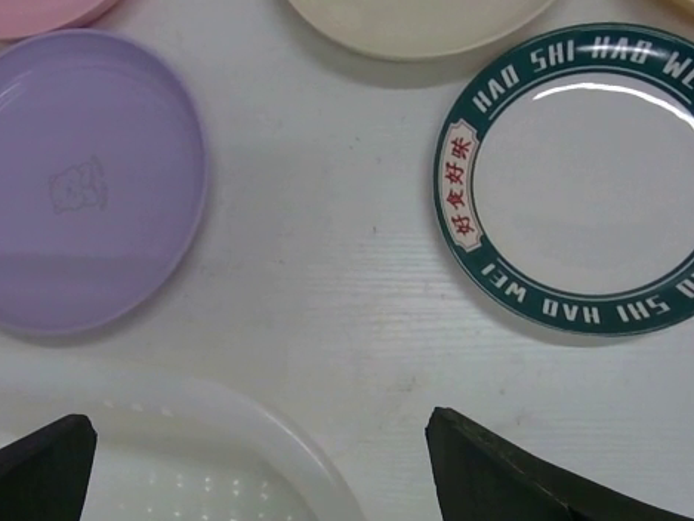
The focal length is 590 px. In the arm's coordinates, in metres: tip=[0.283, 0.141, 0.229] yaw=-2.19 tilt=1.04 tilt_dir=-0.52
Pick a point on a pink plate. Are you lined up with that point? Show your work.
Pink plate: pixel (2, 14)
Going straight down, the gripper lands at: (294, 428)
Offset right in the image ≈ -0.220 m
Offset up in the image ≈ 0.291 m
Image right, in the arm's axes = (cos(yaw), sin(yaw)) = (cos(-2.19), sin(-2.19)) = (-0.580, -0.814)
Image up, in the arm's axes = (-sin(yaw), cos(yaw)) = (0.814, -0.580)
Move = offset right * image right + offset up * image up = -0.220 * (-0.580, -0.814) + 0.291 * (0.814, -0.580) = (0.364, 0.010) m
Target = tip + move = (0.283, 0.141) + (0.364, 0.010) = (0.647, 0.151) m
Length of the move = sqrt(0.364^2 + 0.010^2) = 0.364 m
Lined up (within 0.02 m)? 0.364 >= 0.02, so no
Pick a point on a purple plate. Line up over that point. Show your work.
Purple plate: pixel (64, 169)
Going straight down, the gripper lands at: (294, 428)
Offset right in the image ≈ -0.174 m
Offset up in the image ≈ 0.177 m
Image right, in the arm's axes = (cos(yaw), sin(yaw)) = (cos(-2.19), sin(-2.19)) = (-0.580, -0.814)
Image up, in the arm's axes = (-sin(yaw), cos(yaw)) = (0.814, -0.580)
Move = offset right * image right + offset up * image up = -0.174 * (-0.580, -0.814) + 0.177 * (0.814, -0.580) = (0.245, 0.039) m
Target = tip + move = (0.283, 0.141) + (0.245, 0.039) = (0.528, 0.180) m
Length of the move = sqrt(0.245^2 + 0.039^2) = 0.248 m
Lined up to begin with (within 0.02 m)? 0.248 >= 0.02, so no
